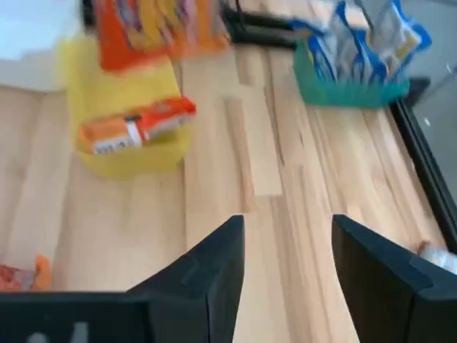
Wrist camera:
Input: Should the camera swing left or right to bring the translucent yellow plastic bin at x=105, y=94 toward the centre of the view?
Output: Left.
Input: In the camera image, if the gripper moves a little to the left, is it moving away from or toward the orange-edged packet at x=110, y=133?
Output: Toward.
